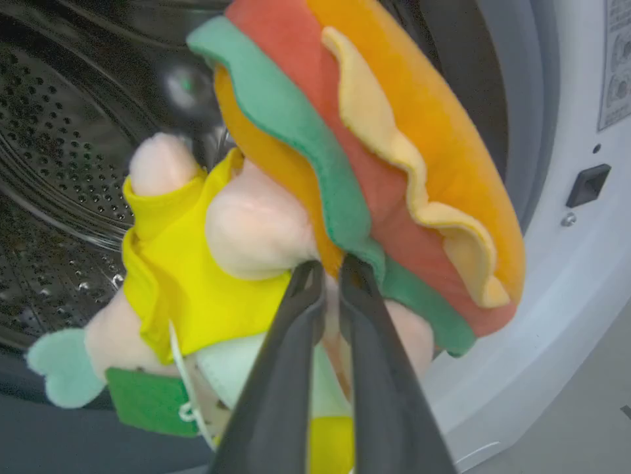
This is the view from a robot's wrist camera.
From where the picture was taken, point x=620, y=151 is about 155 mm away.
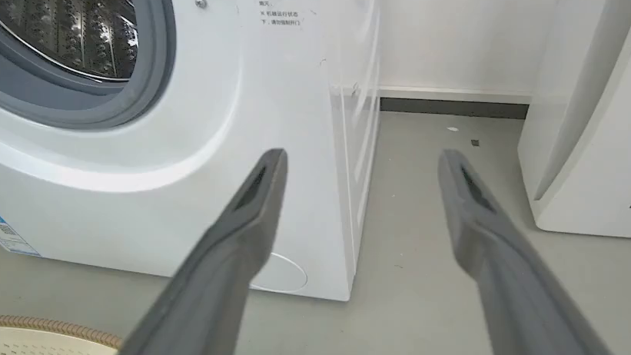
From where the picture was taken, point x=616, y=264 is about 578 mm away.
